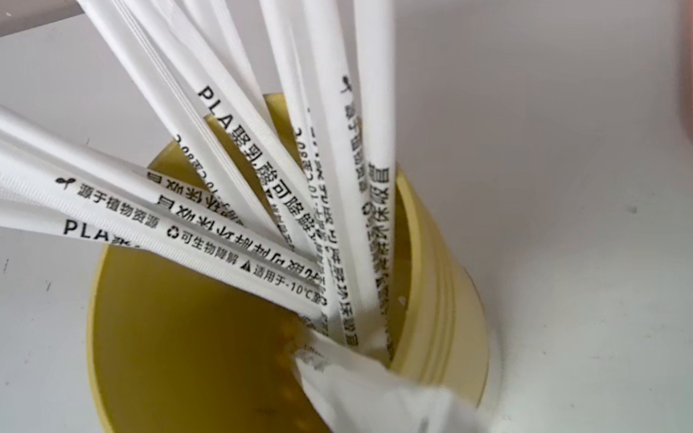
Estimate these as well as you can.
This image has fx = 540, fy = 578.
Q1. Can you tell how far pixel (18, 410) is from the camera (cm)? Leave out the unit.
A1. 38.3

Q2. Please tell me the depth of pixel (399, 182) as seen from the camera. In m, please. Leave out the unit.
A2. 0.150

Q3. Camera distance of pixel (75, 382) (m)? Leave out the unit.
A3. 0.371

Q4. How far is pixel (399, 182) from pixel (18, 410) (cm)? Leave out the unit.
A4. 37.2

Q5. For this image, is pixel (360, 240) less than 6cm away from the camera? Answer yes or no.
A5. No.

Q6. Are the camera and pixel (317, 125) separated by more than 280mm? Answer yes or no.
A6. No.

